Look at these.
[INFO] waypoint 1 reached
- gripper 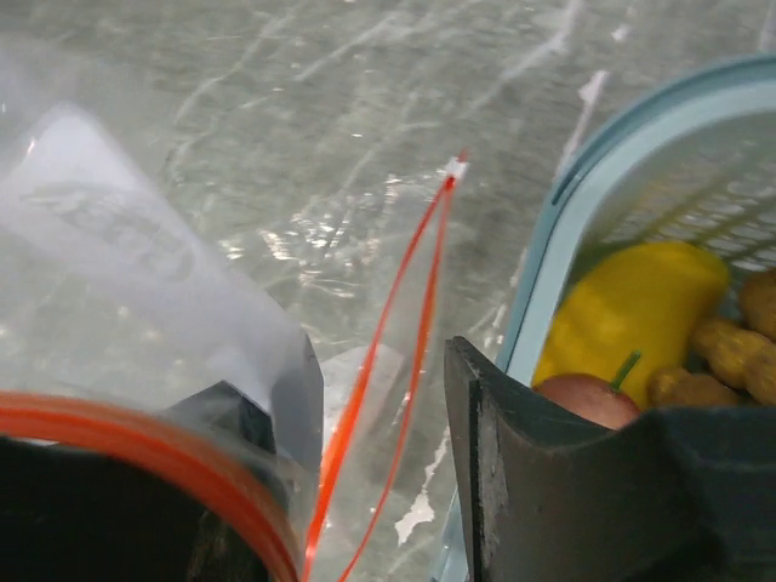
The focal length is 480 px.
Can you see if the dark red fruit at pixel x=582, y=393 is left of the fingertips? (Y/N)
N
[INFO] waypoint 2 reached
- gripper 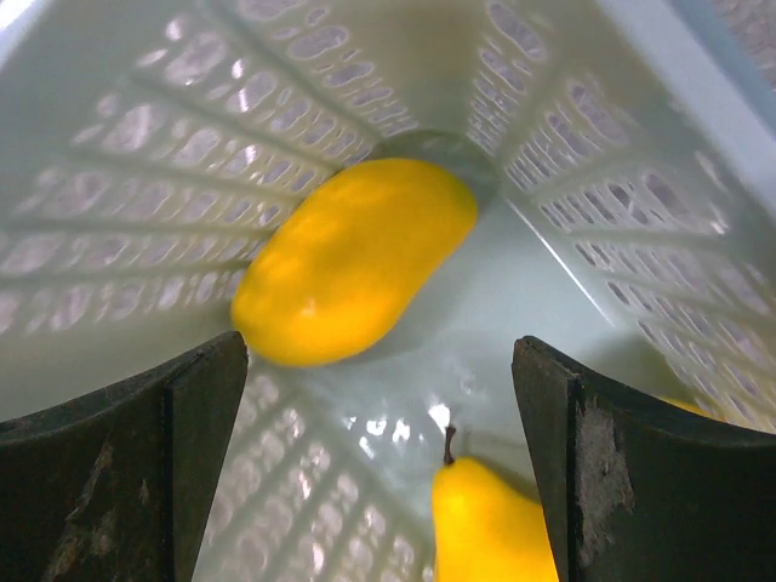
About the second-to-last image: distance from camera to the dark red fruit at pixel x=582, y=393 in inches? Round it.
approximately 8 inches
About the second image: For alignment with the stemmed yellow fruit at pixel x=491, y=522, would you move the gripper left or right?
right
